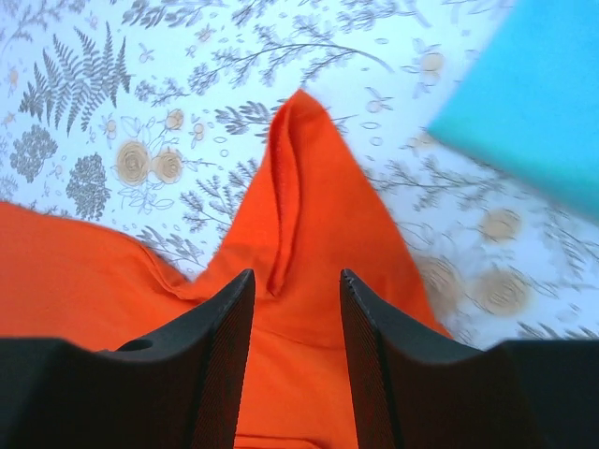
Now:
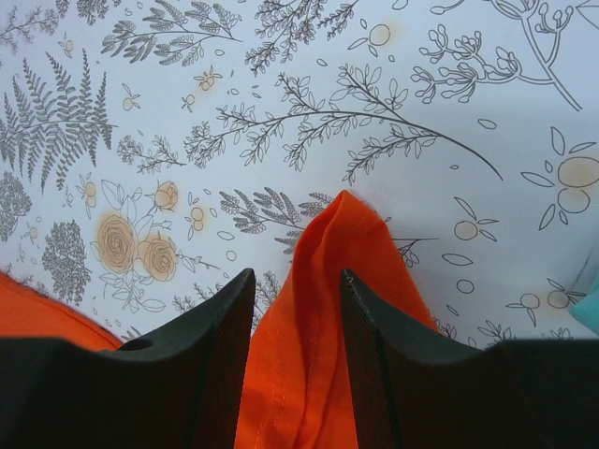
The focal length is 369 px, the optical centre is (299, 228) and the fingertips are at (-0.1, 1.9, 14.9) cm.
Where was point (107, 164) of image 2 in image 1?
[126, 104]
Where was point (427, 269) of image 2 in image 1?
[353, 136]
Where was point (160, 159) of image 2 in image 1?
[169, 94]
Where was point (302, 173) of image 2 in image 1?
[272, 88]
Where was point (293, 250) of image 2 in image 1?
[268, 139]
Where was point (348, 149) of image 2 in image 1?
[301, 67]
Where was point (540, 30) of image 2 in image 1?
out of view
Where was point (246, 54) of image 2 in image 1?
[232, 14]
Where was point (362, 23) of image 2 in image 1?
out of view
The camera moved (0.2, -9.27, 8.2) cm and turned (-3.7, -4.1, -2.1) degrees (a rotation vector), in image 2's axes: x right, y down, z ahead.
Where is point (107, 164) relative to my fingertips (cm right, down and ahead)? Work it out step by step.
In image 1: (126, 104)
Lens distortion: small
Corrected for the turn = (126, 104) rotated by (3.7, 4.1, 2.1) degrees = (158, 75)
Shift in y = 75 - 164 = -89 px
Pixels from centre = 75 - 228 = -153 px
Depth = (focal length × move down - pixels from centre × move ahead) / shift = (369 × (-9.27) - (-153) × 8.2) / (-89) = (-3420.63 - (-1254.6)) / (-89) = -2166.03 / (-89) = 24.3 cm
Right of the camera ≈ -12.8 cm
Down from the camera ≈ -4.3 cm
From the fingertips = (right, down, depth) - fingertips = (-12.8, -4.3, 24.3) - (-0.1, 1.9, 14.9) = (-12.7, -6.2, 9.4) cm
Between the fingers? no
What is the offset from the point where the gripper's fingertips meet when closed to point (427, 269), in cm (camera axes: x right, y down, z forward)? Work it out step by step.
In image 1: (353, 136)
Lens distortion: small
Corrected for the turn = (353, 136) rotated by (3.7, 4.1, 2.1) degrees = (385, 111)
Shift in y = 111 - 269 = -158 px
Pixels from centre = 111 - 228 = -117 px
Depth = (focal length × move down - pixels from centre × move ahead) / shift = (369 × (-9.27) - (-117) × 8.2) / (-158) = (-3420.63 - (-959.4)) / (-158) = -2461.23 / (-158) = 15.6 cm
Right of the camera = (x - centre x) × depth / focal length = (427 - 299) × 15.6 / 369 = 5.4 cm
Down from the camera = (y - centre y) × depth / focal length = (269 - 228) × 15.6 / 369 = 1.7 cm
From the fingertips = (right, down, depth) - fingertips = (5.4, 1.7, 15.6) - (-0.1, 1.9, 14.9) = (5.5, -0.2, 0.7) cm
Between the fingers? no
